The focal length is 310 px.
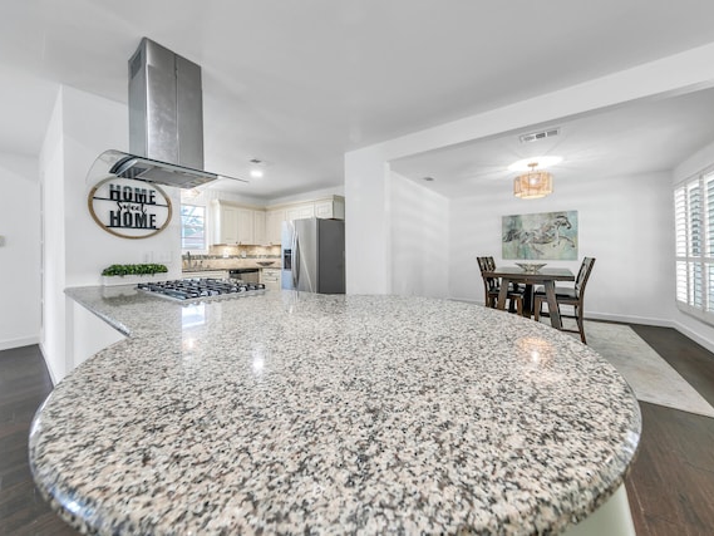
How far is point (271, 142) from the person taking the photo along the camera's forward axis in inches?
129

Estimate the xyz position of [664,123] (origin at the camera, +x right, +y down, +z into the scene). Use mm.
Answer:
(2803, -1315, 2830)

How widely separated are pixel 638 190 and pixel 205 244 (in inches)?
270

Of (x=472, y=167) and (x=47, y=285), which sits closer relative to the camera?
(x=47, y=285)

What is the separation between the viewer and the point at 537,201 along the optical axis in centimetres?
531

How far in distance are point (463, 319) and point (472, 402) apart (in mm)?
608

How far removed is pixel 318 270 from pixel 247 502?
4153 millimetres

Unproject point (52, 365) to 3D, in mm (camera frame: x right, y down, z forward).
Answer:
(-2668, 857, 2706)

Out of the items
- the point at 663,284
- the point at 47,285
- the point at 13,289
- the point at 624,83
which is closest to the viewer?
the point at 624,83

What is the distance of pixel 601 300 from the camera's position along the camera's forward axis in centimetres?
487

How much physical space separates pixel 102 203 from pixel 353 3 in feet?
6.86

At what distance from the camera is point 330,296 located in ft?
5.15

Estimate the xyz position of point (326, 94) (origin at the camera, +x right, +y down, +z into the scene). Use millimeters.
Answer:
(-229, -1320, 2361)

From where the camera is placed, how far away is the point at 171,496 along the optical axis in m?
0.28

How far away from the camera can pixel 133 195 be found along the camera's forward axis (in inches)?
91.7

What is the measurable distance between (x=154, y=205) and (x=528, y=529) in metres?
2.88

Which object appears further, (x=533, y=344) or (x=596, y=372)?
(x=533, y=344)

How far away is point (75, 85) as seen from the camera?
2108mm

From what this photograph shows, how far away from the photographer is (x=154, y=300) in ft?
4.95

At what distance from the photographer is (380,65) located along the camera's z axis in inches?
79.8

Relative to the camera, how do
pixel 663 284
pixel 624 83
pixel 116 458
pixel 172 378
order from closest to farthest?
pixel 116 458, pixel 172 378, pixel 624 83, pixel 663 284

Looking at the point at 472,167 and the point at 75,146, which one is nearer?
the point at 75,146

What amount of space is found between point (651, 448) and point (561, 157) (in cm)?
318
